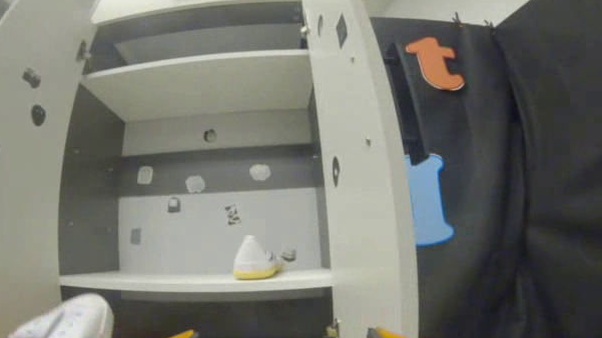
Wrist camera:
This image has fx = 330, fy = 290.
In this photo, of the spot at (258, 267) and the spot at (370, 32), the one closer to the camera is the spot at (370, 32).
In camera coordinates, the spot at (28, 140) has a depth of 14.1 inches.
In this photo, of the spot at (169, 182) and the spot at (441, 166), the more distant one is the spot at (441, 166).
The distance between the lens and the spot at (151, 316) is 23.8 inches.
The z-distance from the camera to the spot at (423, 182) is 37.9 inches.
